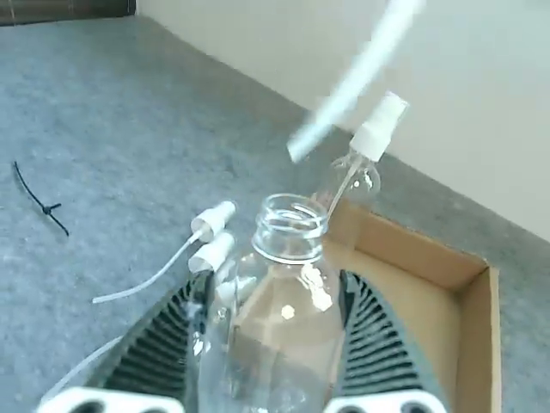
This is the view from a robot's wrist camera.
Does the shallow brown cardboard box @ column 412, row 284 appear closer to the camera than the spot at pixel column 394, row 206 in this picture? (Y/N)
Y
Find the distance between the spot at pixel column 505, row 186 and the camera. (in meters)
0.426 meters
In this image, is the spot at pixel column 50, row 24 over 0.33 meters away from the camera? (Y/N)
Y
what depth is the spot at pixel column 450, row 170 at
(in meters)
0.457 meters
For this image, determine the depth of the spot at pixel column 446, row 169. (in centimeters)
45.9 centimeters
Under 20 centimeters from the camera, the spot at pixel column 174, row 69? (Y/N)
N
